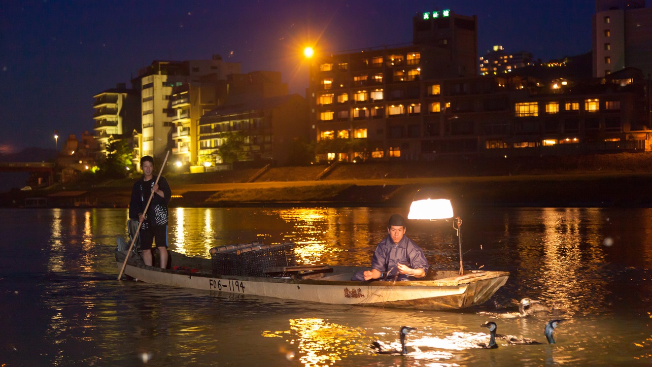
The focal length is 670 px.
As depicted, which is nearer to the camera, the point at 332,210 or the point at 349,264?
the point at 349,264

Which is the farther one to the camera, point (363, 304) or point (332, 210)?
point (332, 210)

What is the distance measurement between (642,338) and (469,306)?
122 inches

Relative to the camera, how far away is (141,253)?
55.7 ft

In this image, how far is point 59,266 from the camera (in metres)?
21.0

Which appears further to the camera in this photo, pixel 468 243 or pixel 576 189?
pixel 576 189

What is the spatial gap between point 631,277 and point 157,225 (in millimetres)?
11420

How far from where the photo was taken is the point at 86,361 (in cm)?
946

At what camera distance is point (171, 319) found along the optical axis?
12344 millimetres

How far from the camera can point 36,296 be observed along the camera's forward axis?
1543cm

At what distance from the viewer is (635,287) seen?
590 inches

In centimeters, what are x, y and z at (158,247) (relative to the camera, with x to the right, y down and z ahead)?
(-390, 149, 1547)

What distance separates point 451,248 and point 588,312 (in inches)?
456

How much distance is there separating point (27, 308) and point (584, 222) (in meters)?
29.5

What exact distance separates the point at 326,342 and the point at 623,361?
4235mm

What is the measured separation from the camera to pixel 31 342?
10734 mm

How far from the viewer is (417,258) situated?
12.2 metres

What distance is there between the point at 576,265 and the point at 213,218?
3190 cm

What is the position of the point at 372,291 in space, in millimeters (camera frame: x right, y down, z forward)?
(853, 1967, 12172)

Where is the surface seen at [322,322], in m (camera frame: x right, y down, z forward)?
(-0.06, 2.45, 11.79)

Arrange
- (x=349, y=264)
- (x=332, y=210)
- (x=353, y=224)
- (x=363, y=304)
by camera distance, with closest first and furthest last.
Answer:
(x=363, y=304)
(x=349, y=264)
(x=353, y=224)
(x=332, y=210)

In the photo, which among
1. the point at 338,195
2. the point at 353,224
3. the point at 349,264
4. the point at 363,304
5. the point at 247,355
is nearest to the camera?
the point at 247,355

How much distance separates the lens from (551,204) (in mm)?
52031
